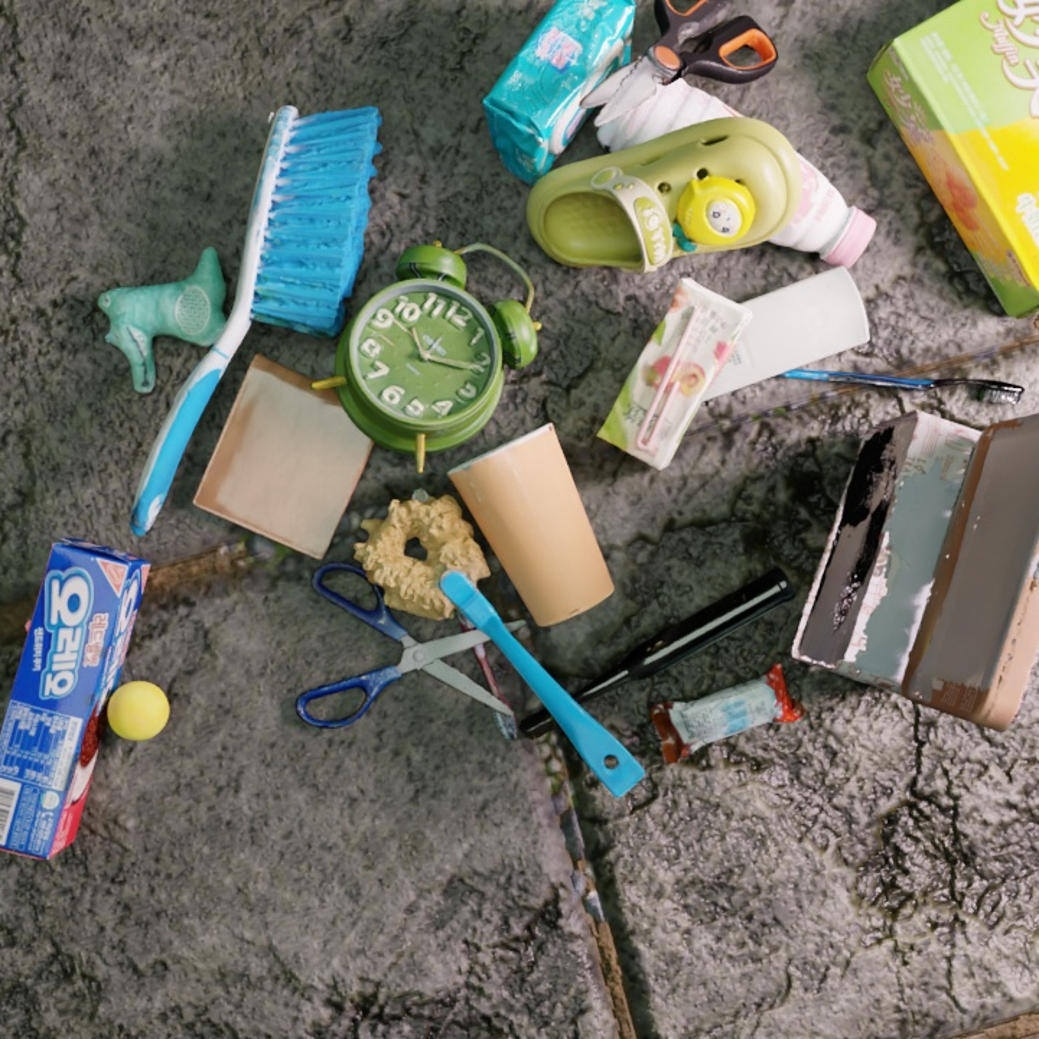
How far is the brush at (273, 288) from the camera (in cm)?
88.6
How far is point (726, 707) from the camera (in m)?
0.906
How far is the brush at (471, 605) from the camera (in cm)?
86.9
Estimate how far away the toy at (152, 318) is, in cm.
91.2
